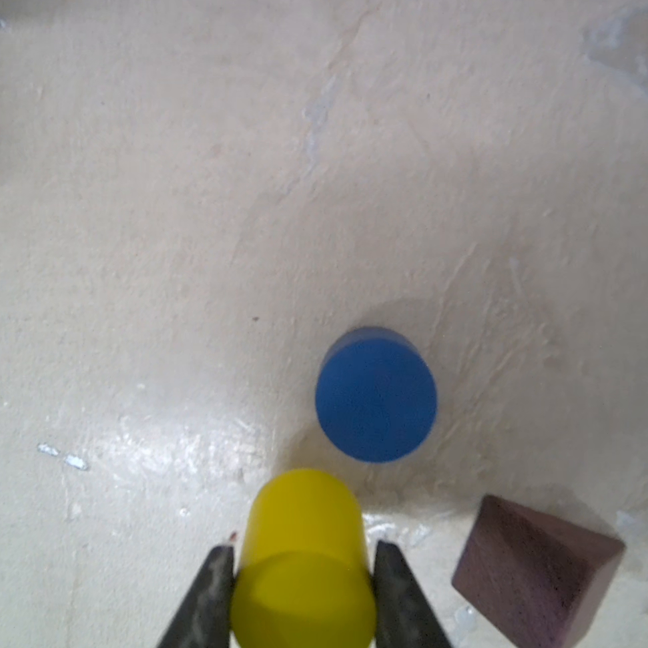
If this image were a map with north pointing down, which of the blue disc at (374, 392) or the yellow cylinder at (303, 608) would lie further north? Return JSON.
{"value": "the yellow cylinder"}
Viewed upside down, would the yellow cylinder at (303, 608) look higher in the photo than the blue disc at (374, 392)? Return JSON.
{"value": "yes"}
